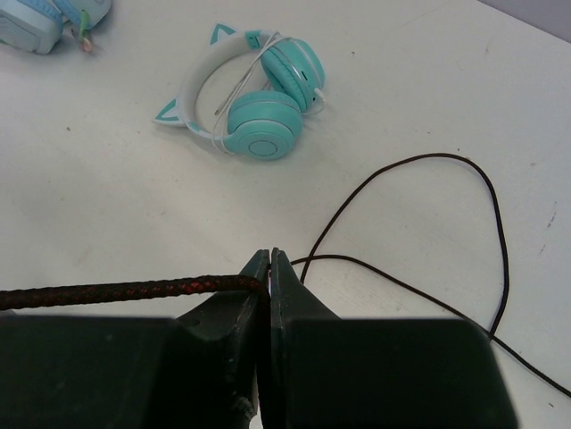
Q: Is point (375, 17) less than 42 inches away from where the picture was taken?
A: Yes
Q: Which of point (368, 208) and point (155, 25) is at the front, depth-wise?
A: Point (368, 208)
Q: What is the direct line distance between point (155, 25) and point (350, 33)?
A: About 11.5 inches
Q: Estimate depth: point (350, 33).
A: About 19.1 inches
